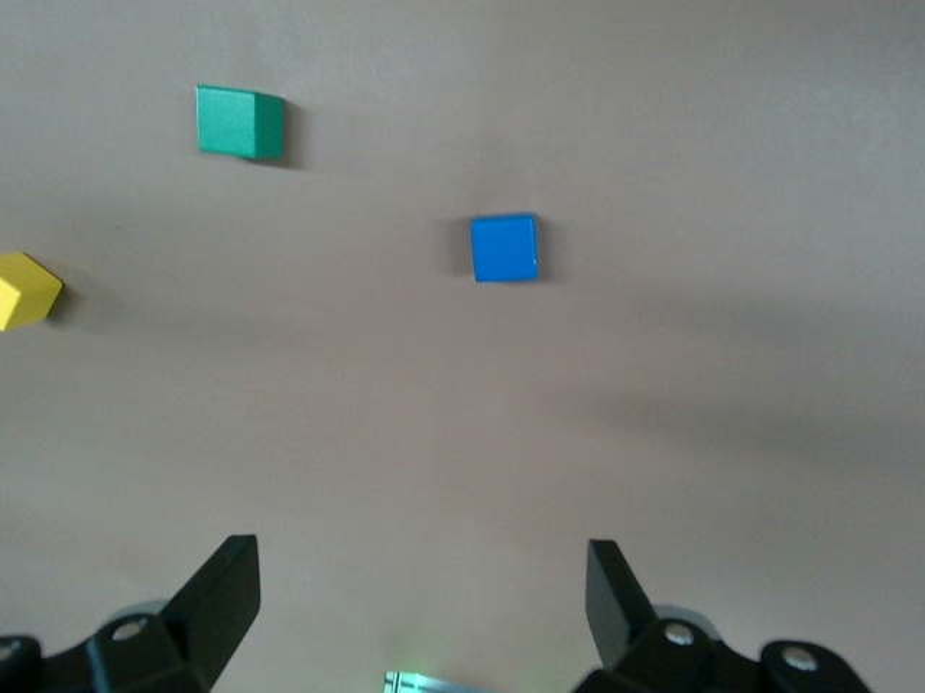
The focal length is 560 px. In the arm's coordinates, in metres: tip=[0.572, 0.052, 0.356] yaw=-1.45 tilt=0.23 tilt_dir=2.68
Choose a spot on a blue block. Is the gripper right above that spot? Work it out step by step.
Blue block: pixel (502, 238)
Going straight down, the gripper lands at: (499, 296)
Offset right in the image ≈ 0.004 m
Offset up in the image ≈ 0.056 m
Image right, in the arm's axes = (cos(yaw), sin(yaw)) = (cos(-1.45), sin(-1.45)) = (0.121, -0.993)
Image up, in the arm's axes = (-sin(yaw), cos(yaw)) = (0.993, 0.121)
Move = offset right × image right + offset up × image up = 0.004 × (0.121, -0.993) + 0.056 × (0.993, 0.121) = (0.056, 0.003) m
Target = tip + move = (0.572, 0.052) + (0.056, 0.003) = (0.628, 0.055) m
Length of the move = √(0.056² + 0.003²) = 0.056 m
Lined up (within 0.02 m)? 0.056 ≥ 0.02, so no
